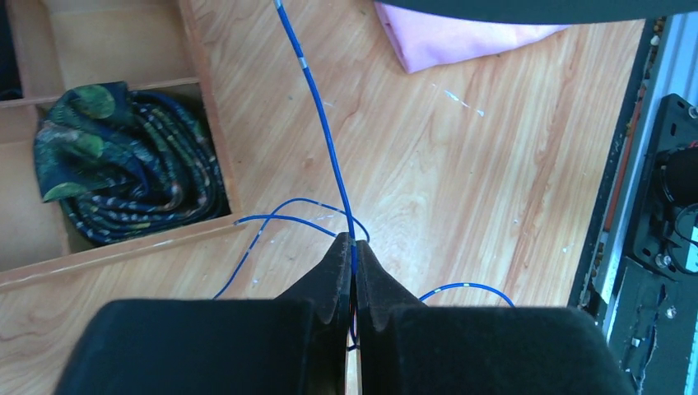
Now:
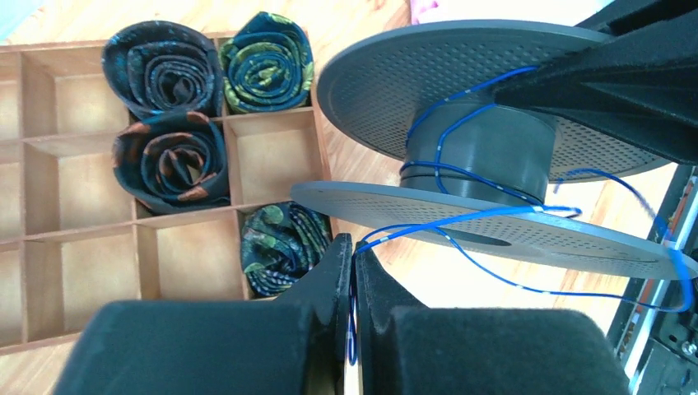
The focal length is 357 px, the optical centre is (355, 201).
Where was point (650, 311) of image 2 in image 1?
[621, 224]
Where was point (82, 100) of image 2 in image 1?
out of view
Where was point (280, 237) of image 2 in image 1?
[112, 137]
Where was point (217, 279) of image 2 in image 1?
[29, 231]
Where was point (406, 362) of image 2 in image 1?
on the gripper
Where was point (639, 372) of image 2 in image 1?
[616, 296]
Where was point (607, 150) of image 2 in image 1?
out of view
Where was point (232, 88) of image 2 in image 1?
out of view
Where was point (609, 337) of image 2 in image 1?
[581, 262]
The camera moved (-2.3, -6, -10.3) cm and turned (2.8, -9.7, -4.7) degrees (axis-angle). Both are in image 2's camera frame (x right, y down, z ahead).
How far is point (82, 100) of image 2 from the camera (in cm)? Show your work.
In image 1: out of view, so can't triangulate
Depth ≈ 35.4 cm
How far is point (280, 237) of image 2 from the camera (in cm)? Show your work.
In image 1: (112, 137)
Lens distortion: small
With the camera's turn undone = (112, 137) rotated by (-2.8, 9.7, 4.7) degrees = (198, 144)
Parallax in y = 144 - 237 = -93 px
Pixels from centre = 144 - 201 = -57 px
Depth = (focal length × move down - pixels from centre × move ahead) / parallax = (357 × (-6) - (-57) × (-10.3)) / (-93) = (-2142 - 587.1) / (-93) = -2729.1 / (-93) = 29.3 cm
